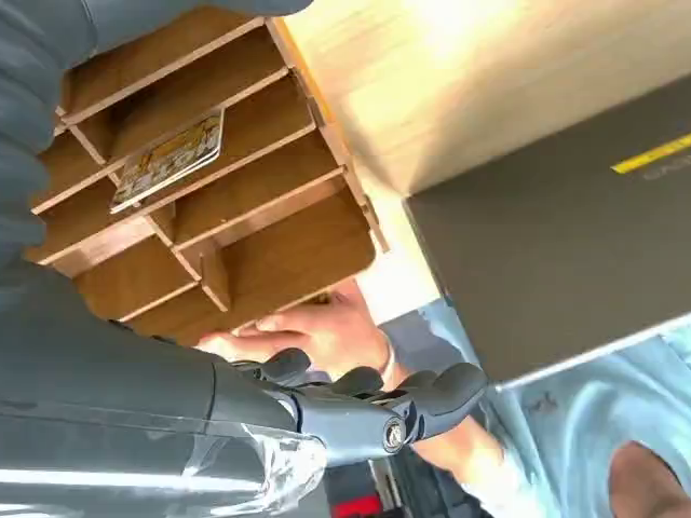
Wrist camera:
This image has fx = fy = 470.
> Which of the spot at x=628, y=441 and the spot at x=162, y=324 is at the greater distance from the camera?
the spot at x=628, y=441
> Roughly how much farther back than the spot at x=323, y=163 is the spot at x=131, y=310?
4 cm
> Work out how far the spot at x=341, y=205 is from the camera's viewpoint.
29 cm
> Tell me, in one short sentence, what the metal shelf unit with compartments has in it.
The shelf unit looks wooden rather than metal, and it has a thin book or magazine-like item in it.
> camera to the box at x=222, y=217 distance pls
24 cm
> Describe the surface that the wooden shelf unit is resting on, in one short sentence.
It is resting on a light, pale wood-coloured surface.
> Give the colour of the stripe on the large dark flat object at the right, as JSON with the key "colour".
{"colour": "yellow"}
